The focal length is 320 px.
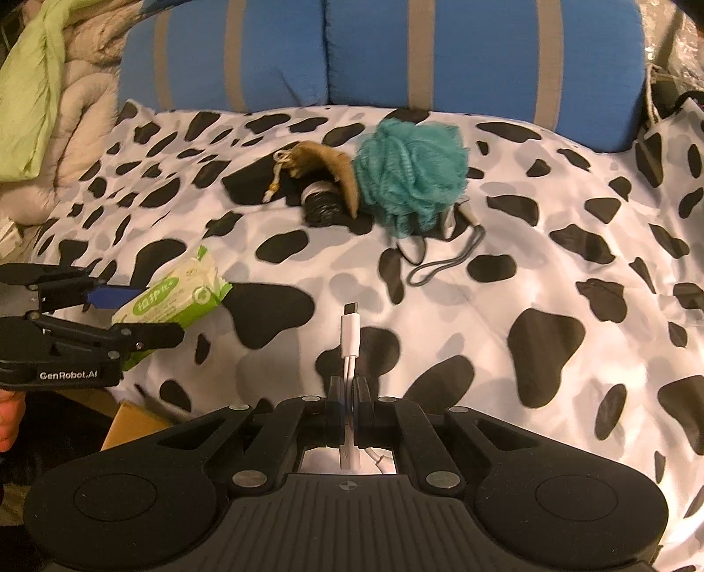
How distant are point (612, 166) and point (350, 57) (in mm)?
498

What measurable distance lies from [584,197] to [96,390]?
0.763 metres

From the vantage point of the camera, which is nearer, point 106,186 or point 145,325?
point 145,325

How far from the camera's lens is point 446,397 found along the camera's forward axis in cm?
24.1

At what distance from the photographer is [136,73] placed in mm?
542

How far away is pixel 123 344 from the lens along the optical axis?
0.163 meters

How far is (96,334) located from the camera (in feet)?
0.497

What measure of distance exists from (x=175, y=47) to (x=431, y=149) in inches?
26.67

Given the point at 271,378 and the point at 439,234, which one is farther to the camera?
the point at 439,234

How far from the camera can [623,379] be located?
0.700 ft

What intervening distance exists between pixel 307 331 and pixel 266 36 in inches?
23.67

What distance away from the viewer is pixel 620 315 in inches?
9.39

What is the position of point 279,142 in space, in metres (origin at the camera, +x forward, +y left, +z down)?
(0.488, 0.112, -0.269)

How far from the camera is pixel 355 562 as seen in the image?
1.43 inches

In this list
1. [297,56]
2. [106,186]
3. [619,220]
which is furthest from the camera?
[106,186]

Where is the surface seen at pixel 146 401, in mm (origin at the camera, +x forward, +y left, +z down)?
(341, 247, 116)

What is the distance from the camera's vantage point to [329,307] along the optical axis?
12.01 inches

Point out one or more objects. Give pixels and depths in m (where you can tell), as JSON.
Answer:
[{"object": "blue striped cushions", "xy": [374, 47], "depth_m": 0.448}, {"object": "white charging cable", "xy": [350, 338]}]
